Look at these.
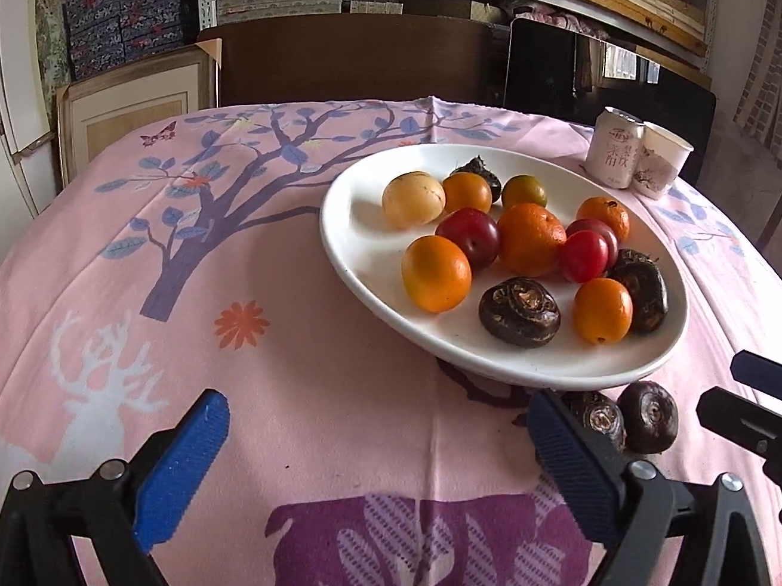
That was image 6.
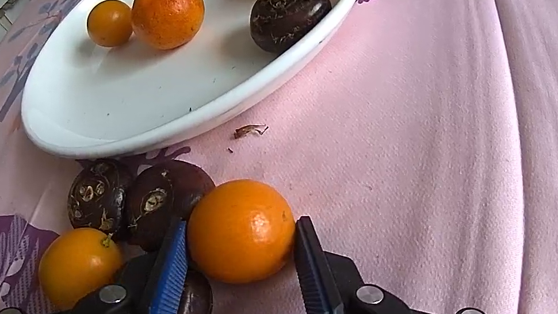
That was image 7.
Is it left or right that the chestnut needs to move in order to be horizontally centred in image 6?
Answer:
left
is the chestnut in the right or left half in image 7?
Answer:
left
